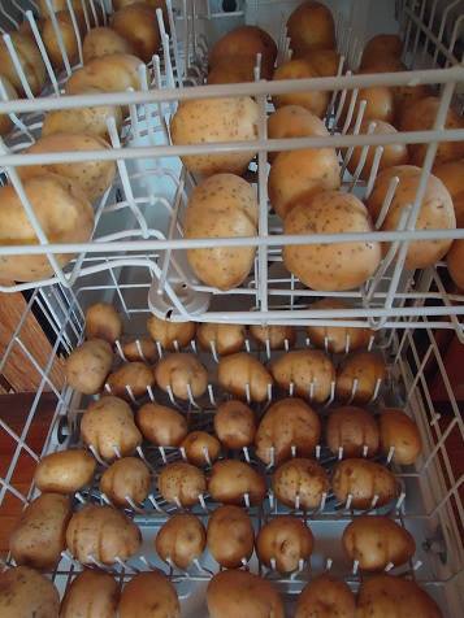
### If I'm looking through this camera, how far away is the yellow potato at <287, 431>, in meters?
0.867 m

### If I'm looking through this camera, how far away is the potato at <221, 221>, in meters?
0.682 m

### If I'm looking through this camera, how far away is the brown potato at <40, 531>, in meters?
0.820 m

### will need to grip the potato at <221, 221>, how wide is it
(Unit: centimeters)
6.0 cm

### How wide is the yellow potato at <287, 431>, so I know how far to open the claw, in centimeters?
6.5 cm

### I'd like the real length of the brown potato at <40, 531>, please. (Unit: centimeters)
7.8 cm

